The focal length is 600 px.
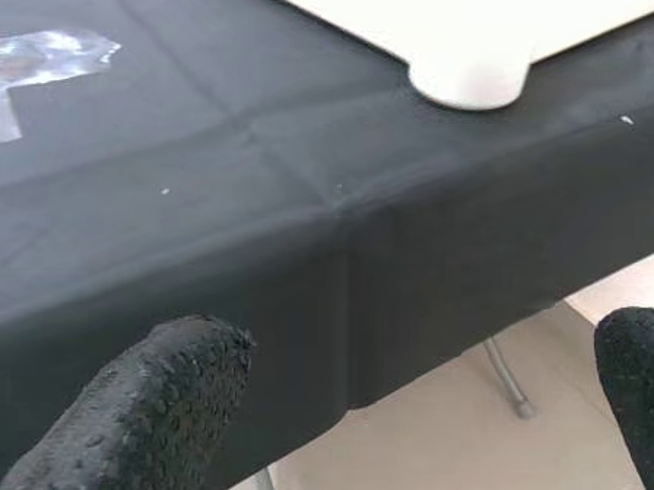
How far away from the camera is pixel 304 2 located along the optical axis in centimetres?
34.8

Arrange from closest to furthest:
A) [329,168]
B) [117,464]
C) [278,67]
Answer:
1. [117,464]
2. [329,168]
3. [278,67]

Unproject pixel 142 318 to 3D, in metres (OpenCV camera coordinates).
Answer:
(-0.056, 0.023, 0.185)

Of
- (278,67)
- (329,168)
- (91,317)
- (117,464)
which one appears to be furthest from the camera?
(278,67)

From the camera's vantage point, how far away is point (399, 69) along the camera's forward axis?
300mm

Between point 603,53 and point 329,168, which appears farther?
point 603,53

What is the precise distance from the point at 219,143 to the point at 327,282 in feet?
0.24

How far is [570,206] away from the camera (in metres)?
0.27

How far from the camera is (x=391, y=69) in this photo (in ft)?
0.98

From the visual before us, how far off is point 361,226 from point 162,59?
0.15 metres

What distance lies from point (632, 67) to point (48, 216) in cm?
28.2

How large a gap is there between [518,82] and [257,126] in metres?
0.12

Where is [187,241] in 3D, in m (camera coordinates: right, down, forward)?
(-0.045, -0.001, 0.197)

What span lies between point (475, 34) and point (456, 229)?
3.42 inches

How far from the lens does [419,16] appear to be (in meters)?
0.28

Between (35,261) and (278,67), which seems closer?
(35,261)

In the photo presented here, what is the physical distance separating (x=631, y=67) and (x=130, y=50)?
0.25 meters

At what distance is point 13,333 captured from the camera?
16.9 cm

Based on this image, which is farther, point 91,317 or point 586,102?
point 586,102

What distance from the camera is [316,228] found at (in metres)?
0.21

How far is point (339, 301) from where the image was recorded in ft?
0.73

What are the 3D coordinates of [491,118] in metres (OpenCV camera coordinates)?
(0.073, -0.055, 0.262)

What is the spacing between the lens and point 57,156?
0.23 m
